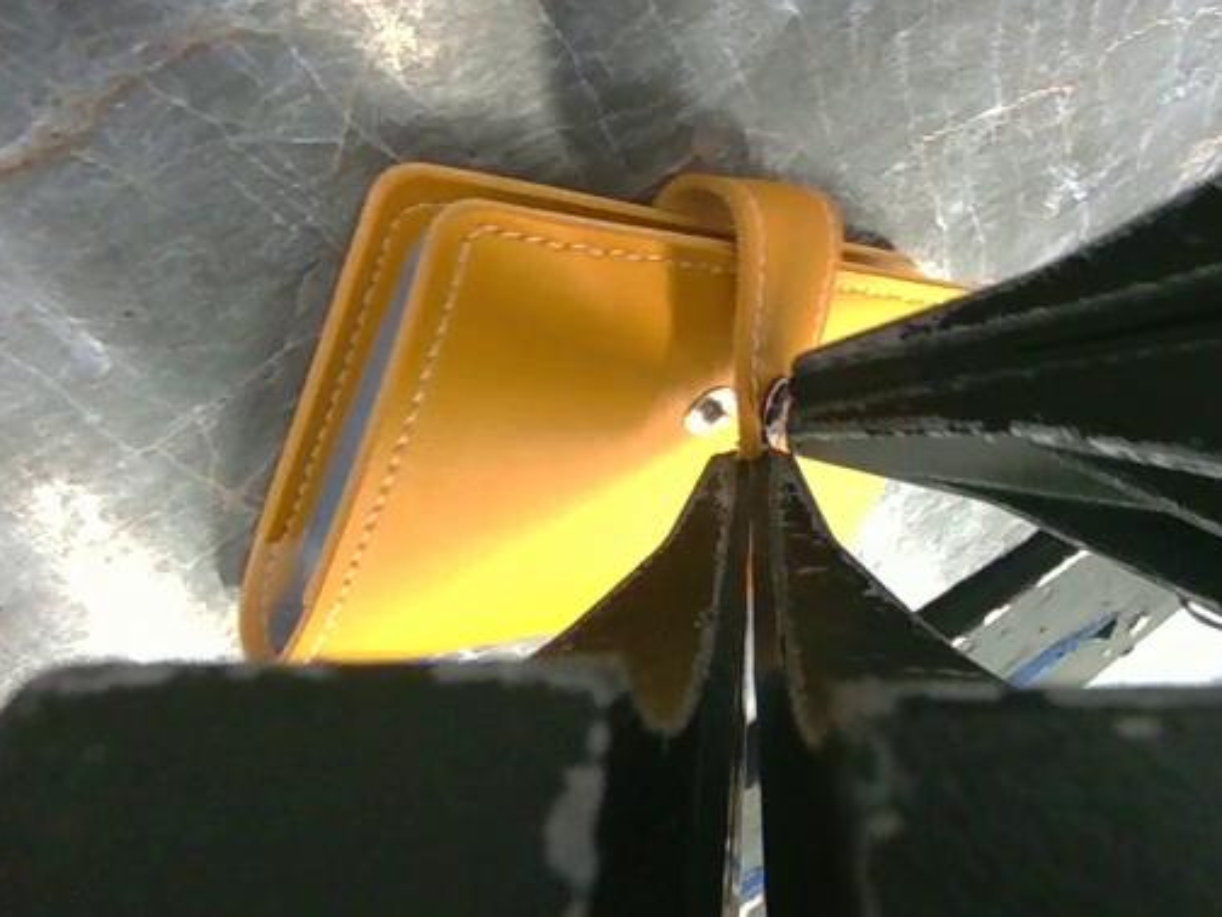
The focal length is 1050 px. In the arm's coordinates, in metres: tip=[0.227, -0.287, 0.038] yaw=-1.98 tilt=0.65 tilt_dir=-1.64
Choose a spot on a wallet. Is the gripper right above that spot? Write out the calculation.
Wallet: pixel (566, 333)
Spot straight below the gripper: (721, 442)
Gap right in the picture ≈ -0.021 m
Gap up in the picture ≈ 0.028 m
Picture right, in the arm's axes = (cos(yaw), sin(yaw)) = (cos(-1.98), sin(-1.98)) = (-0.398, -0.917)
Picture up, in the arm's axes = (-sin(yaw), cos(yaw)) = (0.917, -0.398)
Move = gap right * picture right + gap up * picture up = -0.021 * (-0.398, -0.917) + 0.028 * (0.917, -0.398) = (0.034, 0.008) m
Target = tip + move = (0.227, -0.287) + (0.034, 0.008) = (0.261, -0.279) m
Length of the move = sqrt(0.034^2 + 0.008^2) = 0.035 m
Lined up (within 0.02 m)? 0.035 >= 0.02, so no
